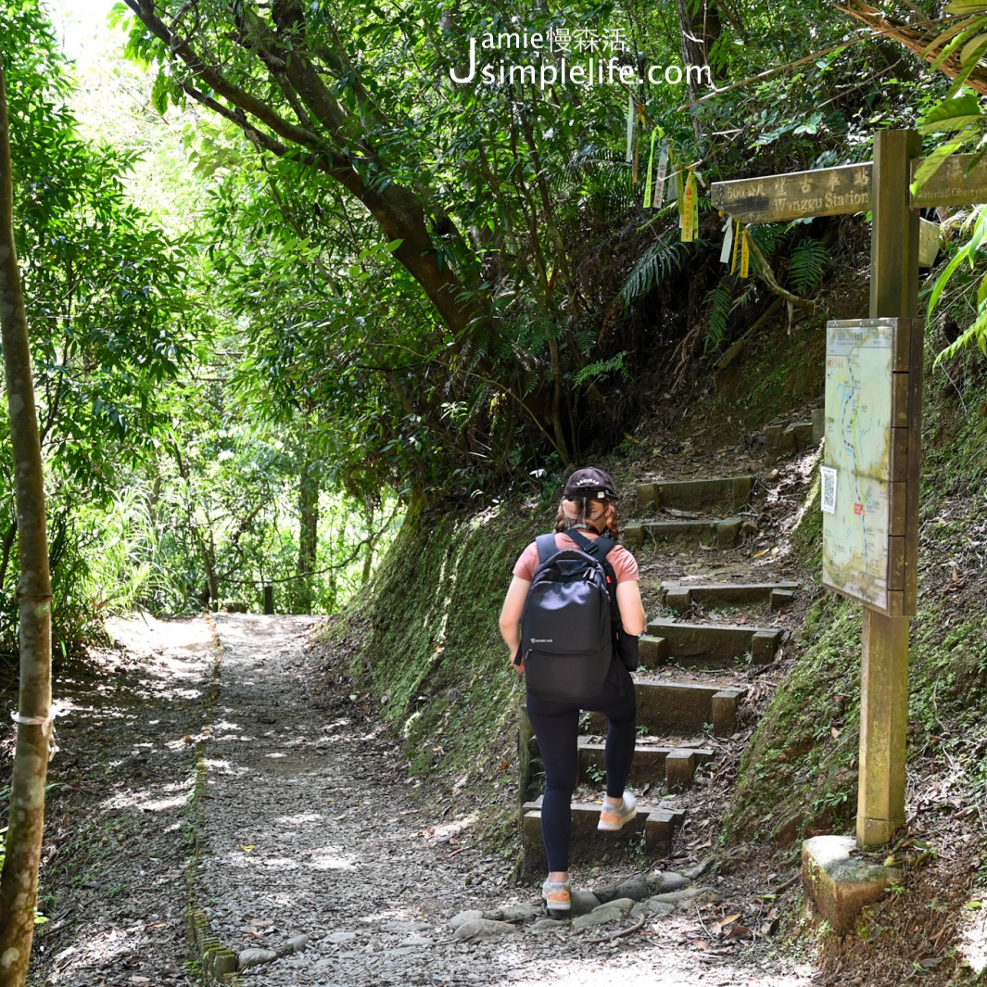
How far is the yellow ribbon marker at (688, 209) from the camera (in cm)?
480.1
